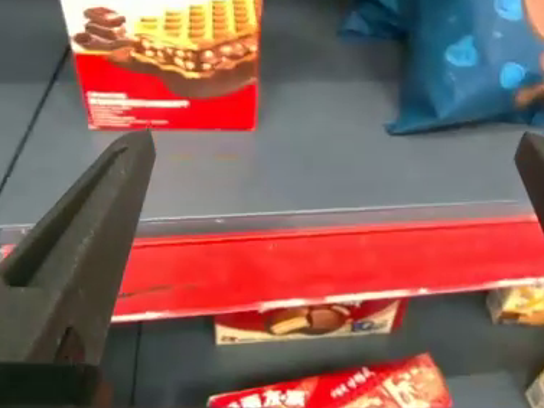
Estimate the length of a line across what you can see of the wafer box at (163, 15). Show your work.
True size ≈ 9.7 cm
Edge pixels: (64, 15), (260, 15)
Size in the image = 260 - 64 = 196 px
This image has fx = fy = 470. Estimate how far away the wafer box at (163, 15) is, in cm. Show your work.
Distance from the camera = focal length * true size / size in the image = 470 * 9.7 / 196 = 23.3 cm
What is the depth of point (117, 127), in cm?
26.9
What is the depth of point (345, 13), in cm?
45.2
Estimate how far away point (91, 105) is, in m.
0.260
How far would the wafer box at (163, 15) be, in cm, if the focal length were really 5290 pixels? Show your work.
Distance from the camera = focal length * true size / size in the image = 5290 * 9.7 / 196 = 261.8 cm
